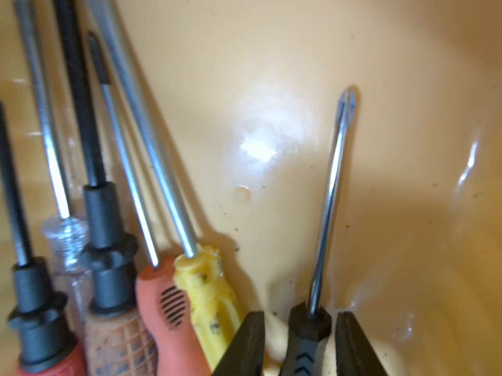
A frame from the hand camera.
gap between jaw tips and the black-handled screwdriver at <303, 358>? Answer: Approximately 12 millimeters
